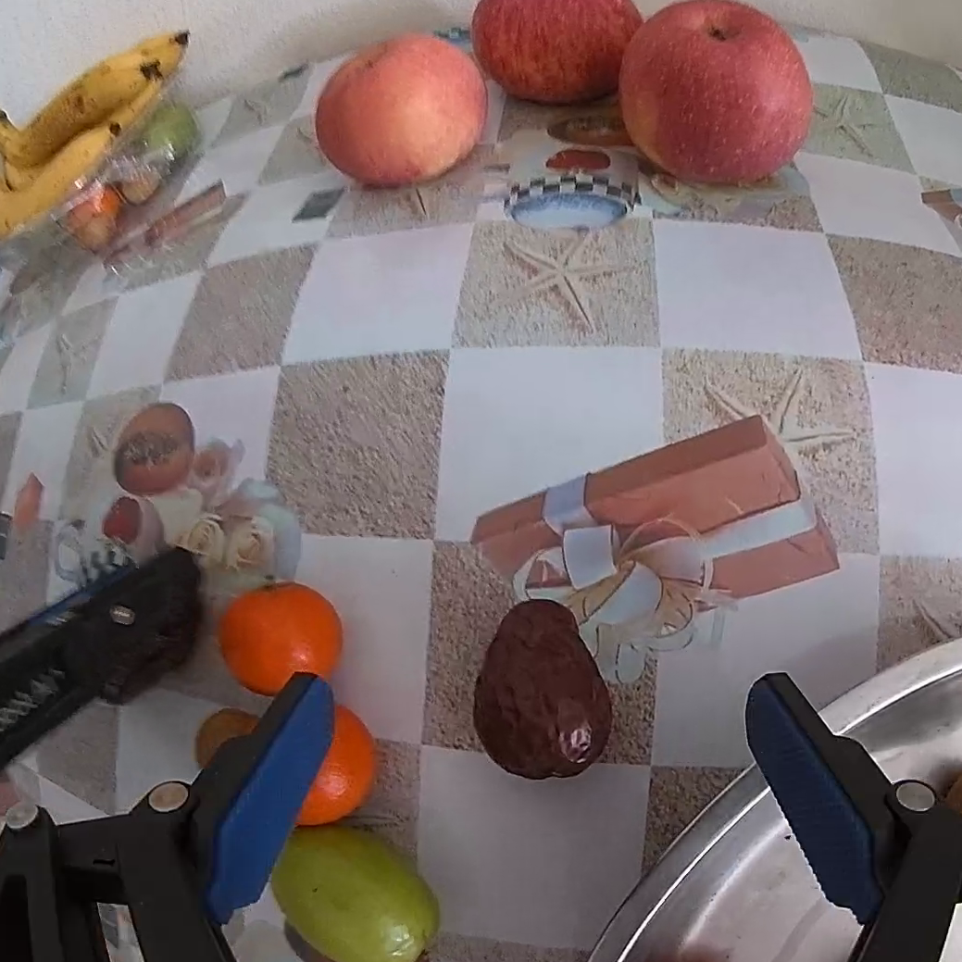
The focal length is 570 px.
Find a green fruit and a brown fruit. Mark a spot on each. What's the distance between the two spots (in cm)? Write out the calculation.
Green fruit: at (361, 906), depth ≈ 11.7 cm
Brown fruit: at (541, 705), depth ≈ 13.0 cm
Gap in the image plane ≈ 7.2 cm
Depth gap = 13.0 − 11.7 = 1.3 cm
Total distance = √(gap in the image plane² + depth gap²) = √(7.2² + 1.3²) = 7.3 cm
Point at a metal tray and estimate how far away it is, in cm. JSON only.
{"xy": [742, 915], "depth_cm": 13.2}
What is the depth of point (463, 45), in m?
0.242
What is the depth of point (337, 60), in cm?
26.1
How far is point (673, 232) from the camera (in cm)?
18.5
